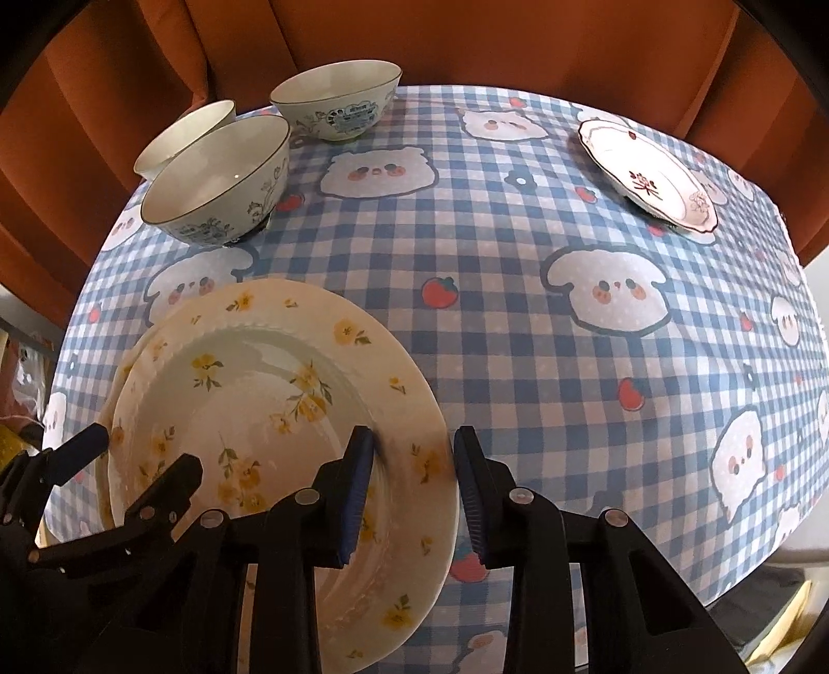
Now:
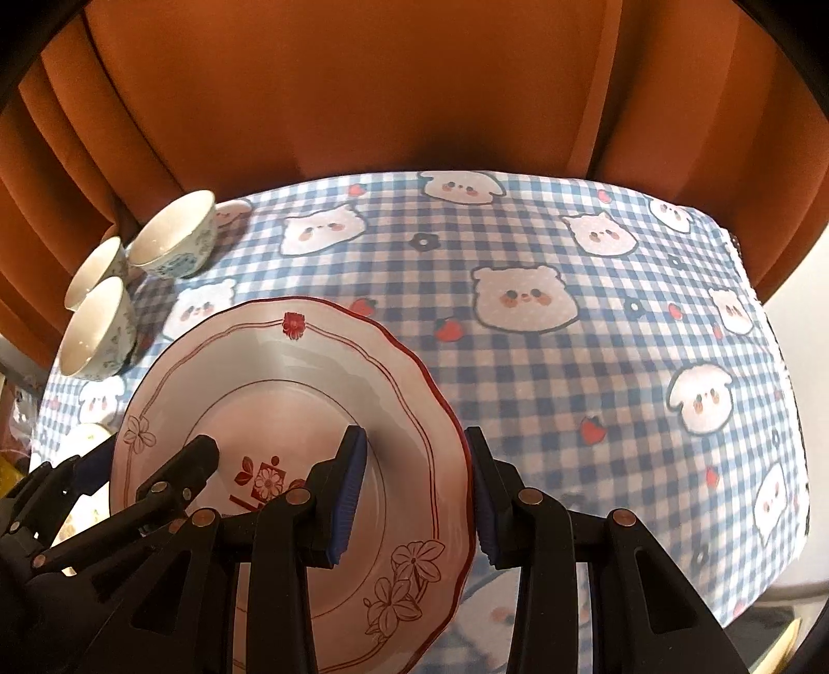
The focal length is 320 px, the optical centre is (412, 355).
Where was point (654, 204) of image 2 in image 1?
[730, 173]
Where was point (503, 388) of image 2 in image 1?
[698, 279]
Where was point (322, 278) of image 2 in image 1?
[533, 163]
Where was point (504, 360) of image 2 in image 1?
[691, 259]
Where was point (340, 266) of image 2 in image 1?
[545, 157]
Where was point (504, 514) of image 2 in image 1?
on the gripper
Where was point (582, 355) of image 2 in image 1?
[726, 268]
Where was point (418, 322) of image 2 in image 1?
[632, 217]
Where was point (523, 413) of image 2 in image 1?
[712, 300]
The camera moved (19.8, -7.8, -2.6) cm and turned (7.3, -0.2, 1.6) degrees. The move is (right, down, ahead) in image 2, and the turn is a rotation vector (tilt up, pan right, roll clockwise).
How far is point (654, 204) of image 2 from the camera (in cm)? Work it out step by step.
Same point in image 1: (730, 173)
Lens distortion: too large to triangulate
Depth by eye ≈ 33.5 cm
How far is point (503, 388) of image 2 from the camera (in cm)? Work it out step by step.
Same point in image 1: (698, 279)
Lens distortion: too large to triangulate
Depth by eye ≈ 23.6 cm
